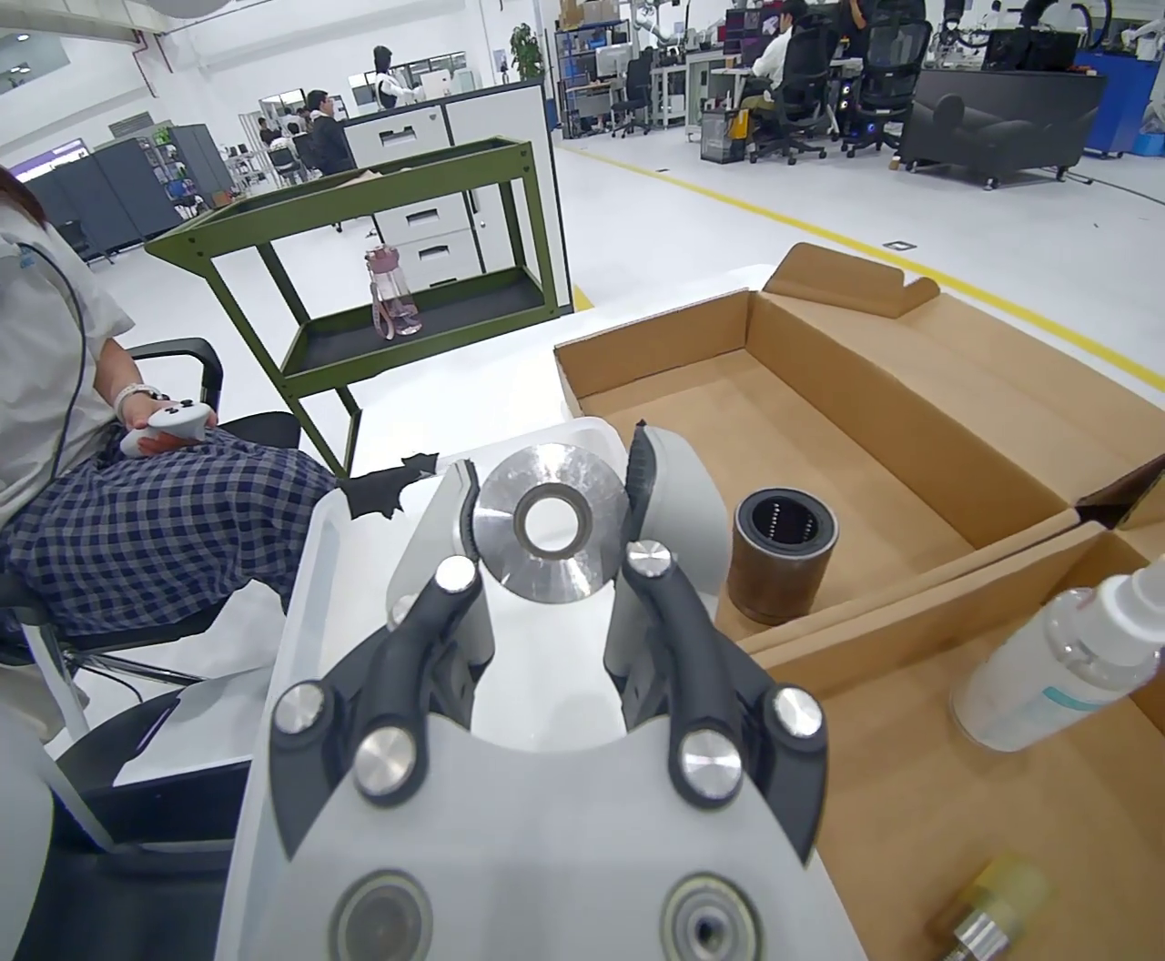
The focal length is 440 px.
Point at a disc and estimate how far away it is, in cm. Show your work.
Position in the image: (510, 496)
Edges: (538, 603), (559, 443)
Span in the image = √((559 - 538)² + (603 - 443)²) = 161 px
Physical span ≈ 4.2 cm
Depth = focal length × physical span / span in the image = 440 × 4.2 / 161 = 11.5 cm
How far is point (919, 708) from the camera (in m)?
0.208
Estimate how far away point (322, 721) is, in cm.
6.7
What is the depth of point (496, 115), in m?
1.411
